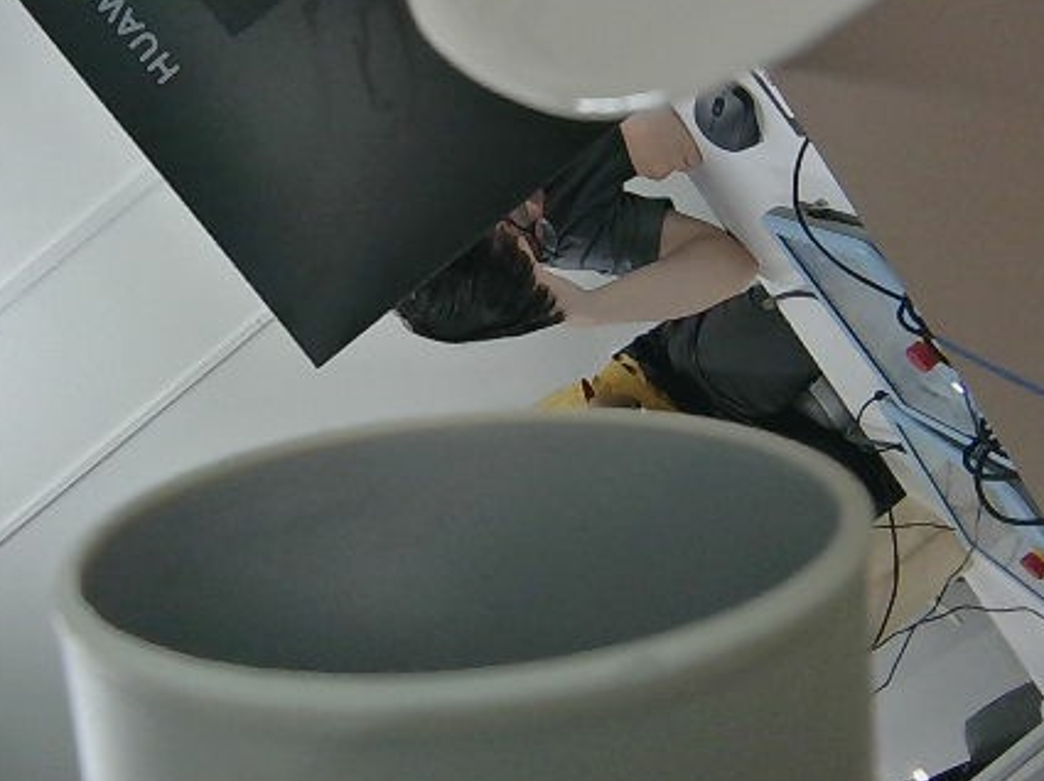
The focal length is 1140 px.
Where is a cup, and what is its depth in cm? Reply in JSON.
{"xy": [497, 642], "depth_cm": 15.3}
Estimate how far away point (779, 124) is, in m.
1.091
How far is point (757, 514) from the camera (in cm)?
13.6
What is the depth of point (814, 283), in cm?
122.9
